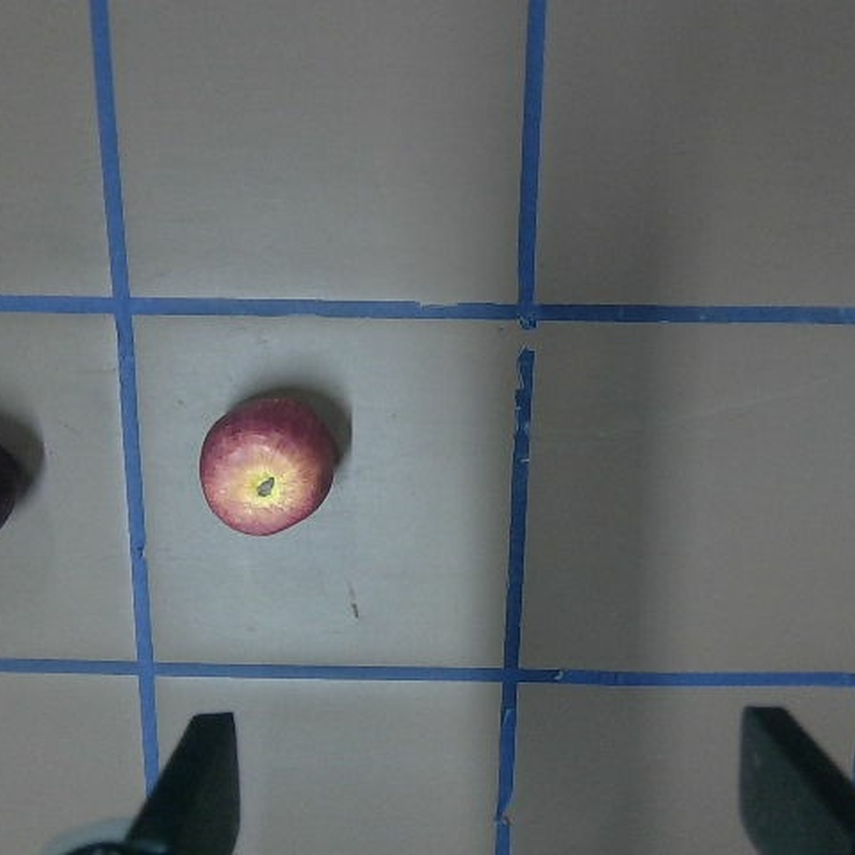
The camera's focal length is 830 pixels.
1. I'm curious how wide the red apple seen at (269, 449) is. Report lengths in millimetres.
Looks like 78 millimetres.
